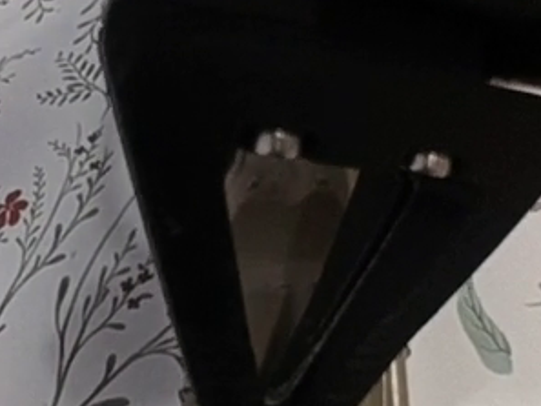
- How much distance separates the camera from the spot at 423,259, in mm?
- ~89 mm.
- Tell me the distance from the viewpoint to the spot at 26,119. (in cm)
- ~21.6 cm.
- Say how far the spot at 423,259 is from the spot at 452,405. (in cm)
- ~6.4 cm.
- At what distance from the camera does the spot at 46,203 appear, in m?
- ~0.190 m.
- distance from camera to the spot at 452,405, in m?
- ~0.135 m.
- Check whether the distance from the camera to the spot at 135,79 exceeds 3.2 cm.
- Yes.
